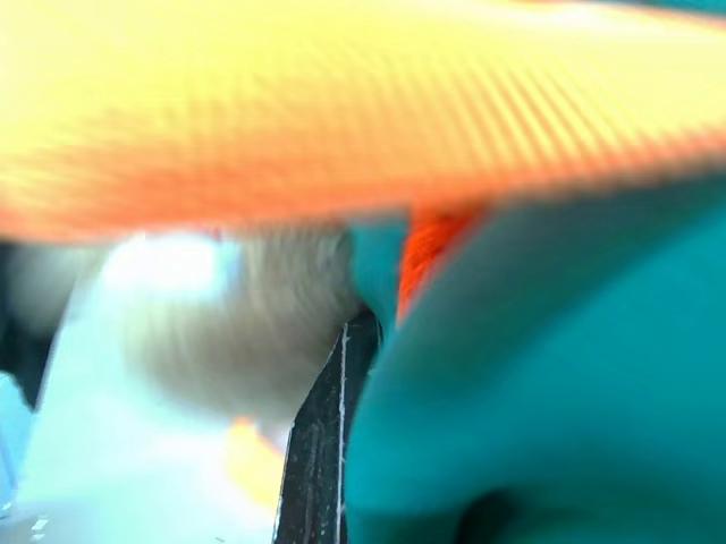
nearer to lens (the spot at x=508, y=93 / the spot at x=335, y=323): The spot at x=508, y=93.
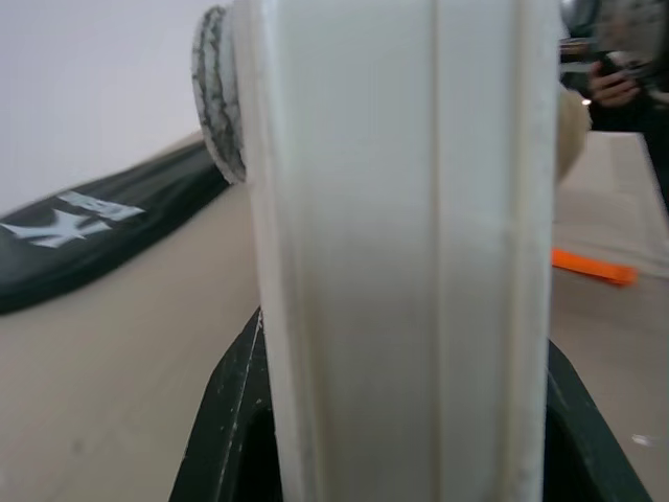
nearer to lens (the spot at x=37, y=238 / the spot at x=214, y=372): The spot at x=214, y=372.
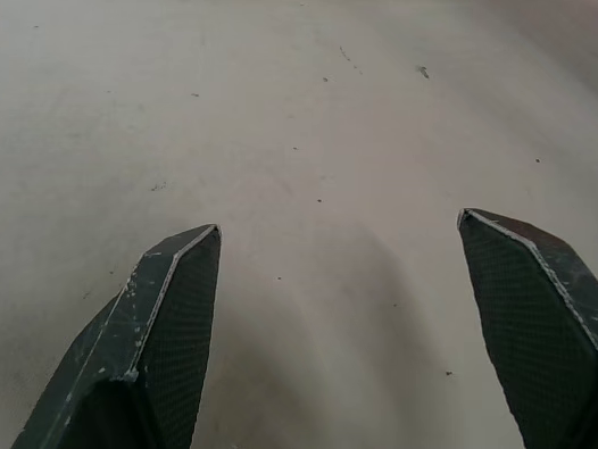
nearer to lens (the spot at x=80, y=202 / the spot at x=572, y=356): The spot at x=572, y=356.
